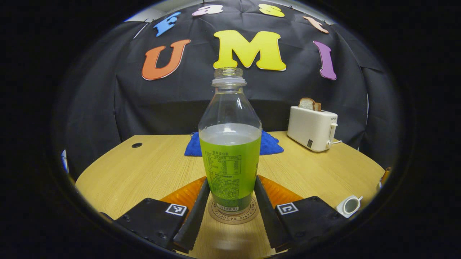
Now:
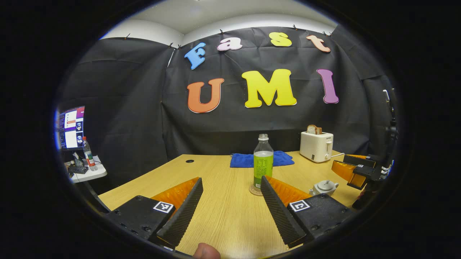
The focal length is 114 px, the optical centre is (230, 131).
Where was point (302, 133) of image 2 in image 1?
[293, 108]
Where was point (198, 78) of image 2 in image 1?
[160, 43]
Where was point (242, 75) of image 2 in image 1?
[215, 34]
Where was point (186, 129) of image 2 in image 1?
[138, 103]
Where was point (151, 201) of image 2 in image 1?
on the gripper
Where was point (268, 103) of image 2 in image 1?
[247, 65]
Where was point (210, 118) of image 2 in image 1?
[166, 85]
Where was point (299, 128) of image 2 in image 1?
[288, 102]
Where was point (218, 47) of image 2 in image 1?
[193, 13]
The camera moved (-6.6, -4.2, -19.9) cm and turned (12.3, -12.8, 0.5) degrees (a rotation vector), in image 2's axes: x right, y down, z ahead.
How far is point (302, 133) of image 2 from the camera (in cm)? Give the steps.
In image 1: (293, 108)
Lens distortion: too large to triangulate
Depth by eye ≈ 55.4 cm
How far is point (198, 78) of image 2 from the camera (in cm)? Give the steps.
In image 1: (160, 43)
Lens distortion: too large to triangulate
Depth by eye ≈ 75.7 cm
